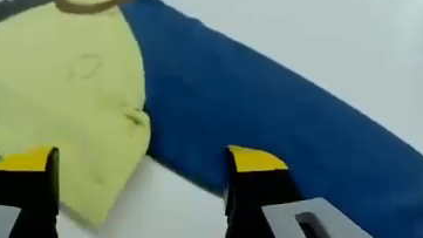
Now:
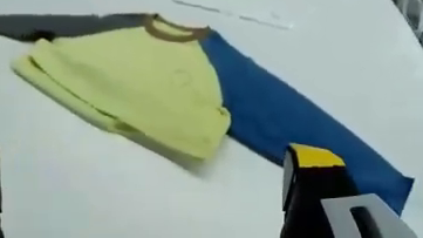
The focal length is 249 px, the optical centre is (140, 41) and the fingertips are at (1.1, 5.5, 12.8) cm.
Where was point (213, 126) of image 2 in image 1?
[117, 149]
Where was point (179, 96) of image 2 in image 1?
[79, 97]
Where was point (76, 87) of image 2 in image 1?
out of view
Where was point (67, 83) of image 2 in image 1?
out of view
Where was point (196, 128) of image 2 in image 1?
[80, 156]
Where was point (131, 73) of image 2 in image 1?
[21, 68]
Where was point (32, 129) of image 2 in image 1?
out of view
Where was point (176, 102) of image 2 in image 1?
[66, 108]
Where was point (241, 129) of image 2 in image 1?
[175, 143]
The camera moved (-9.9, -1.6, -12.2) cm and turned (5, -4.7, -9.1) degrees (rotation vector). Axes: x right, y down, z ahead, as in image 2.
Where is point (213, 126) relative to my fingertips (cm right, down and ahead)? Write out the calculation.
Same point in image 1: (117, 149)
Lens distortion: too large to triangulate
Estimated depth ≈ 26.0 cm
Right of the camera ≈ 8.2 cm
Down from the camera ≈ 9.5 cm
From the fingertips = (right, down, depth) − fingertips = (8.2, 9.5, 26.0) − (1.1, 5.5, 12.8) = (7.1, 4.0, 13.2) cm
Between the fingers? no
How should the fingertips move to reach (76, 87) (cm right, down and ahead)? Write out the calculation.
Same point in image 1: out of view, so can't triangulate
Estimated depth ≈ 35.2 cm
Right of the camera ≈ -9.3 cm
Down from the camera ≈ 6.7 cm
From the fingertips = (right, down, depth) − fingertips = (-9.3, 6.7, 35.2) − (1.1, 5.5, 12.8) = (-10.4, 1.2, 22.4) cm
Between the fingers? no
